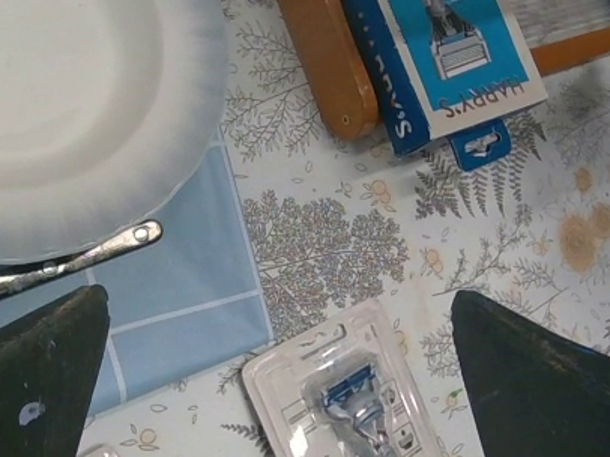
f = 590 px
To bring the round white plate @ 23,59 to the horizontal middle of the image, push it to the right.
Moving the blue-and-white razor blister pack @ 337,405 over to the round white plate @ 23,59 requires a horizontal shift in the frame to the left.
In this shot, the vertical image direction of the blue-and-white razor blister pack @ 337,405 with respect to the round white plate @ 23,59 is down.
